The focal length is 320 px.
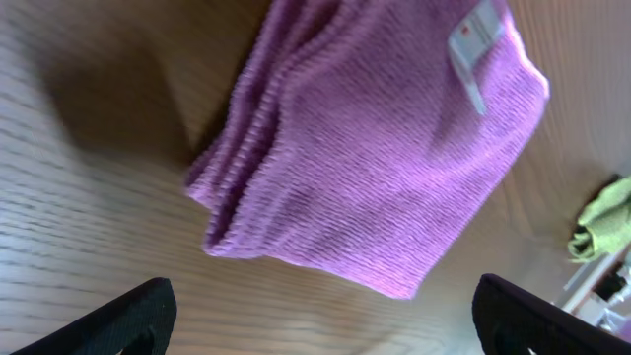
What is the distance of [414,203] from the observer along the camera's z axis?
0.490 ft

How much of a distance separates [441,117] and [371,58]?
44 millimetres

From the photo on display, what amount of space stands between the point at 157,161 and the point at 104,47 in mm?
39

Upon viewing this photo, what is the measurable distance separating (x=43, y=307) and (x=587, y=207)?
2.081ft

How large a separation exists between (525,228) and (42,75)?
1.476 ft

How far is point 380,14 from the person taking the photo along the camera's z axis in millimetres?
85

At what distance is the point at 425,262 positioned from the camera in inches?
6.54

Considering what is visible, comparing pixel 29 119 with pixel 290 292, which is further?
pixel 290 292

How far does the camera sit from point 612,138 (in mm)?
397

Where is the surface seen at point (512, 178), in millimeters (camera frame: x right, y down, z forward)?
(178, 1, 291)

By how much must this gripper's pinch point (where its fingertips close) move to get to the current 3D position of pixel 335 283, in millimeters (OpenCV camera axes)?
(13, 37, 122)

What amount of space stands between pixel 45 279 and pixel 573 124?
0.406m

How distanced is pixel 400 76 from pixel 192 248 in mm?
111

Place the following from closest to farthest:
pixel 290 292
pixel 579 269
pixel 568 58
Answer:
pixel 290 292 → pixel 568 58 → pixel 579 269

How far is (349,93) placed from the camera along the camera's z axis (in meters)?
0.100

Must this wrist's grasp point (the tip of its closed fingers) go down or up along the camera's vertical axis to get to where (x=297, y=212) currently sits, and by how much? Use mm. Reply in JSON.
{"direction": "up", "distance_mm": 21}

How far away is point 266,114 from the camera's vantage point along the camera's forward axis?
0.098 m

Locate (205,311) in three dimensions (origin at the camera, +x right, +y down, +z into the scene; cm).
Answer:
(-5.8, 6.8, 16.4)

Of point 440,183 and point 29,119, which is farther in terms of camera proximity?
point 440,183

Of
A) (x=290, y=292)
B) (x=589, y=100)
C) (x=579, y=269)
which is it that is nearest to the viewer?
(x=290, y=292)

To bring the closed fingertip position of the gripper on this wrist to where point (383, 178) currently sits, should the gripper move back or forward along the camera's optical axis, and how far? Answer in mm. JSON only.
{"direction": "forward", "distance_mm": 39}

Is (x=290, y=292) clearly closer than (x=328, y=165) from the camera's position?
No

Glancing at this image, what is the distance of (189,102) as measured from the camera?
0.111 m

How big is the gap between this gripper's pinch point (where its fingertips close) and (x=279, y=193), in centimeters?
3.3

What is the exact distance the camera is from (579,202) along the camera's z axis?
461mm

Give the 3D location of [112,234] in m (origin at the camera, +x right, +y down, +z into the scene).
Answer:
(-0.077, 0.021, 0.119)

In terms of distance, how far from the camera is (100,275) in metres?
0.124
